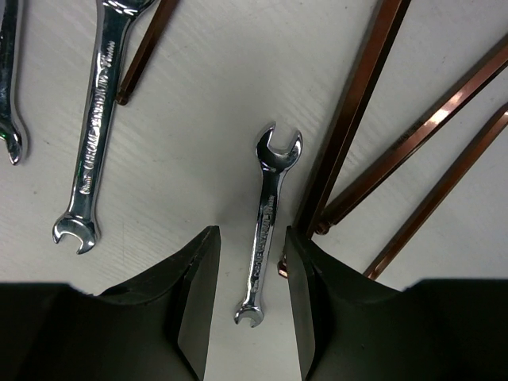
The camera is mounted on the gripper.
Input: Seen from the camera, in which direction would pushing the big wrench seen at (117,16) sideways first bring it nearer to the large silver wrench seen at (13,132): right or left?
Output: left
Input: If we keep only the pixel columns to the right of the big wrench seen at (117,16)'s center, is the large silver wrench seen at (13,132)'s center kept?
Output: no
